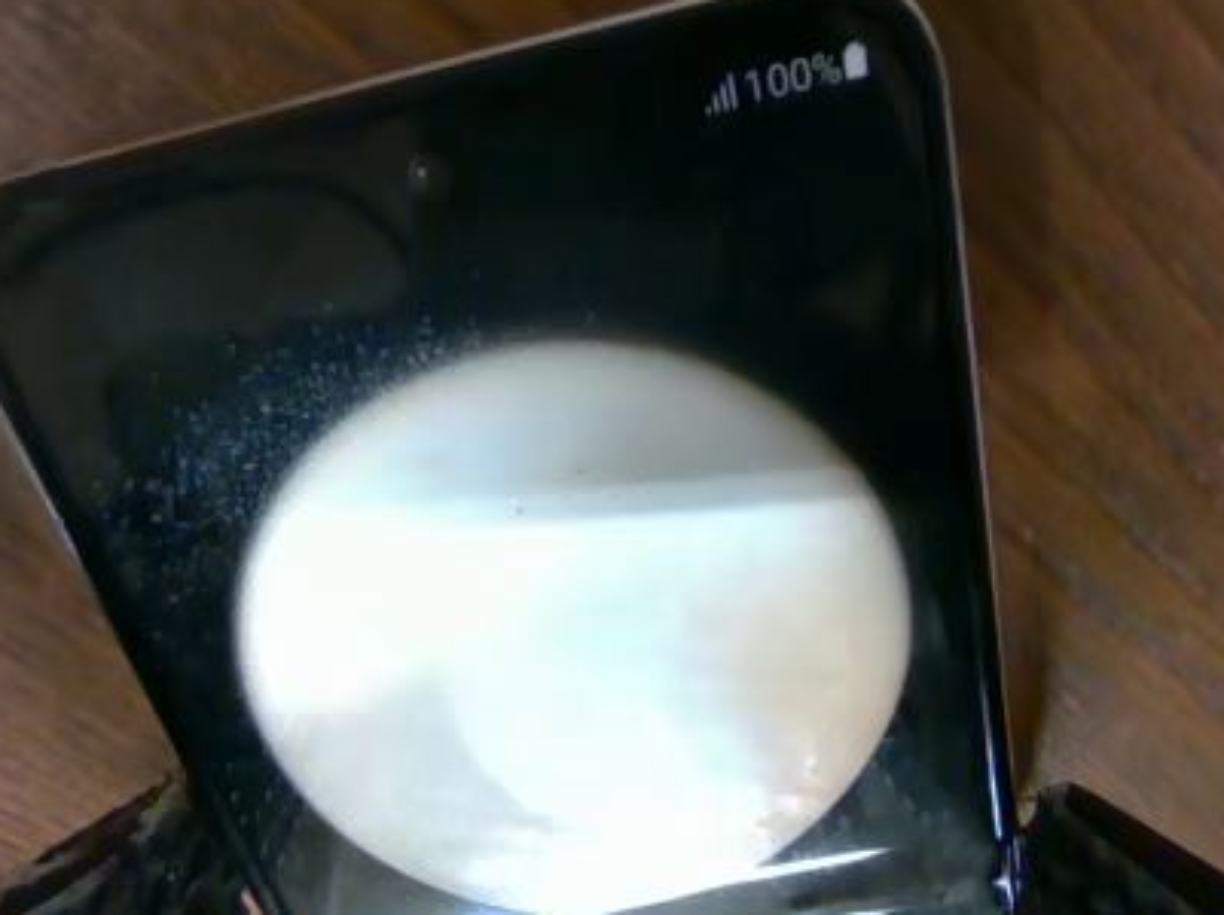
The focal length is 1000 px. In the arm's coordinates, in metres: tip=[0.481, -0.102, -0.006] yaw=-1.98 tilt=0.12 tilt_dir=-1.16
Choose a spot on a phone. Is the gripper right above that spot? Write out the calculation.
Phone: at (639, 187)
Going straight down, the gripper lands at: (641, 832)
Error right in the image: about -0.001 m
Error up in the image: about 0.061 m
Image right, in the arm's axes = (cos(yaw), sin(yaw)) = (cos(-1.98), sin(-1.98)) = (-0.398, -0.917)
Image up, in the arm's axes = (-sin(yaw), cos(yaw)) = (0.917, -0.398)
Move = error right * image right + error up * image up = -0.001 * (-0.398, -0.917) + 0.061 * (0.917, -0.398) = (0.056, -0.023) m
Target = tip + move = (0.481, -0.102) + (0.056, -0.023) = (0.537, -0.125) m
Distance to move = sqrt(0.056^2 + (-0.023)^2) = 0.061 m
Lined up (within 0.02 m)? 0.061 >= 0.02, so no
